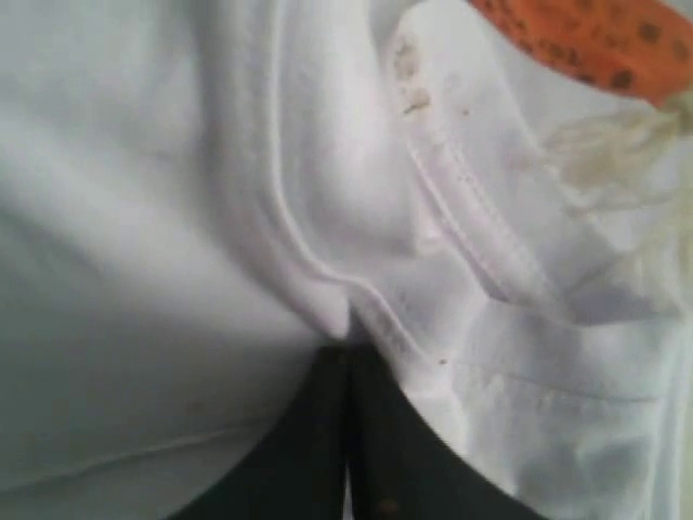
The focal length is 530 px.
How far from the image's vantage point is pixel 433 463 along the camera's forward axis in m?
0.073

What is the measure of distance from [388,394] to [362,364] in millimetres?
13

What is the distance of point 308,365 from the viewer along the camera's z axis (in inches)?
4.48

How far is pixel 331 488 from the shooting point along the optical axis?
0.071 meters

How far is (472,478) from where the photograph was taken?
0.070 metres

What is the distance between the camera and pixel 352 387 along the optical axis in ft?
0.323

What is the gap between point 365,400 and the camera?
0.302ft

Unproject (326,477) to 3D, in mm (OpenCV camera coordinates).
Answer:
(-2, 31, 71)

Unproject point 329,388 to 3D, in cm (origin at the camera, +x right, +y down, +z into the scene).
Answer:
(-0.3, 2.7, 9.6)

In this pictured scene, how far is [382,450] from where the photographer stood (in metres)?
0.077

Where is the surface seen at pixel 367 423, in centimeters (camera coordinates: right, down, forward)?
(0.4, 2.9, 8.6)

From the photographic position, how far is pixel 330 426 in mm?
85

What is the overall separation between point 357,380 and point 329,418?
0.046 ft

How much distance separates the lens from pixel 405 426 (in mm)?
84

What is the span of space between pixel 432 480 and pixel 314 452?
0.017 meters
